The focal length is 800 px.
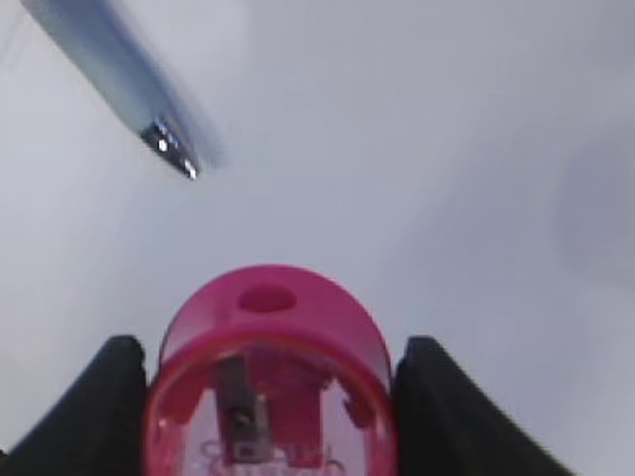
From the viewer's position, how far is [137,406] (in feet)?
0.33

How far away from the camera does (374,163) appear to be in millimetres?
187

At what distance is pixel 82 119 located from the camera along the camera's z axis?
0.20m

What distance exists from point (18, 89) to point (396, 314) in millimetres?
110

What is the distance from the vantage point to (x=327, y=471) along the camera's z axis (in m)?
0.12

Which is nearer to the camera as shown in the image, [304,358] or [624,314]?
[304,358]

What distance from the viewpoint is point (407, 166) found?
0.609 ft

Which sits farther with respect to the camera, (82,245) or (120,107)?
(82,245)

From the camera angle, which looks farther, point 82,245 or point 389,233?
point 82,245

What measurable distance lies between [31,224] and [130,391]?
13.0 cm

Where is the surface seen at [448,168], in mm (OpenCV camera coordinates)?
(30, -16, 184)

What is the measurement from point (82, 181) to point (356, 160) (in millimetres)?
72

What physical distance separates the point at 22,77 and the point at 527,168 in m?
0.12

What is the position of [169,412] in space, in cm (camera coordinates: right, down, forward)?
(-2.0, 2.4, 11.0)

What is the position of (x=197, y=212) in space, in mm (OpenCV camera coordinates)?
(-30, -6, 203)

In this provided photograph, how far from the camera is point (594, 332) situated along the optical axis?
0.20m

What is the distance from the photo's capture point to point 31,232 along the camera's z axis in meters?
0.22

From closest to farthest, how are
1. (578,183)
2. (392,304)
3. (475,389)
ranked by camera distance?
(475,389), (578,183), (392,304)

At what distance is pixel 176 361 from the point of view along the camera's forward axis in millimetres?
107

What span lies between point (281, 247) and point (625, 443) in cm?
9.8

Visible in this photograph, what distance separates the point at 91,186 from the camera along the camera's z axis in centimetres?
20.6

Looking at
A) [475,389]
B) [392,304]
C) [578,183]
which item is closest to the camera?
[475,389]

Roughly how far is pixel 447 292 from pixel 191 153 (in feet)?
0.23
